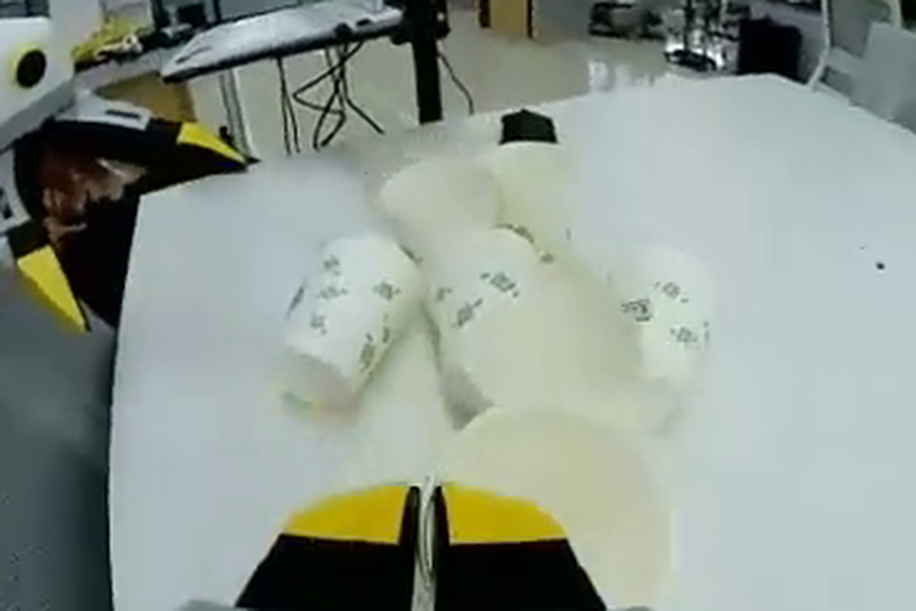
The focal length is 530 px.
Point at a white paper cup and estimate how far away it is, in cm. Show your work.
Position in the image: (443, 198)
Endpoints: (393, 223), (492, 177)
Size in the image = sqrt((492 - 393)^2 + (223 - 177)^2) = 109 px
Actual size ≈ 7.1 cm
Distance from the camera = focal length * actual size / size in the image = 530 * 7.1 / 109 = 34.5 cm
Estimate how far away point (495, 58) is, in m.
3.833
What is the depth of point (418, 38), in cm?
69.2
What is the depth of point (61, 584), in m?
0.166
